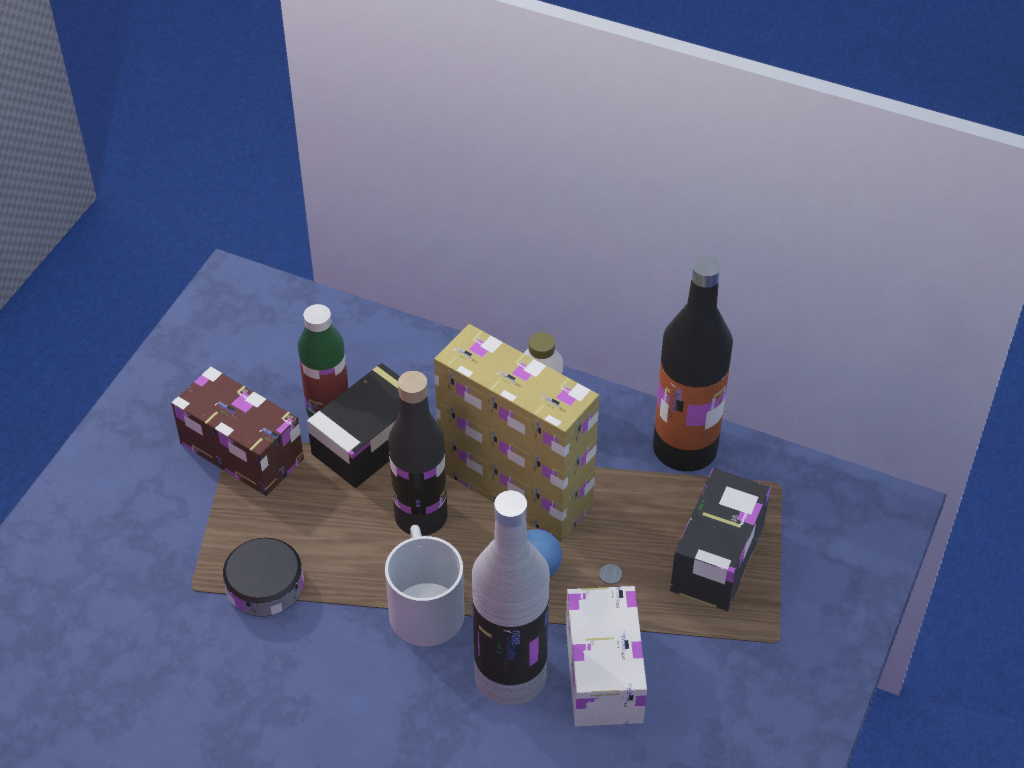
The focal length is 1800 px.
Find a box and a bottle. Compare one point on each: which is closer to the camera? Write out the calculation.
Box: at (357, 426), depth ≈ 204.0 cm
Bottle: at (510, 609), depth ≈ 174.4 cm
Compare the depths: 174.4 < 204.0
Closer: bottle
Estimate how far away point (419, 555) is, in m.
1.932
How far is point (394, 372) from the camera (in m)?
2.092
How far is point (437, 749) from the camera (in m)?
1.848
